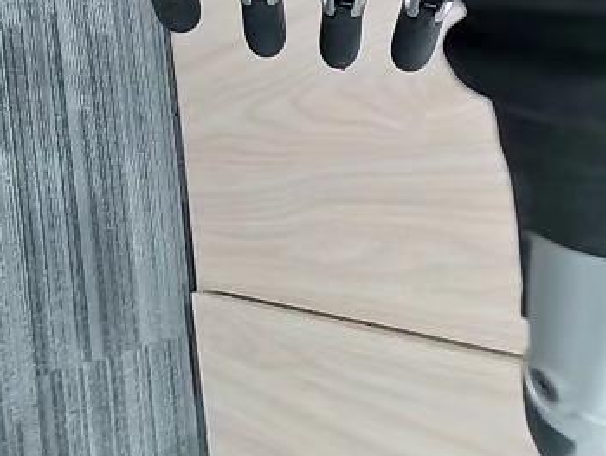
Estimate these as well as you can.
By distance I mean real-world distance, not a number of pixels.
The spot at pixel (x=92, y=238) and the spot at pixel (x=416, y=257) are 0.41 m apart.
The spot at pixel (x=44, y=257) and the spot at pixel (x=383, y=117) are 0.43 m apart.
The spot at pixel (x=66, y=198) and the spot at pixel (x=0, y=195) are 0.07 m apart.
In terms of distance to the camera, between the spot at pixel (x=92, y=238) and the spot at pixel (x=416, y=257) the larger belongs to the spot at pixel (x=92, y=238).
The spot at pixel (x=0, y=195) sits 0.60 m from the camera.
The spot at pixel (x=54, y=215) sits 0.64 m from the camera.
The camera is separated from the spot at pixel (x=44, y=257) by 0.63 m.
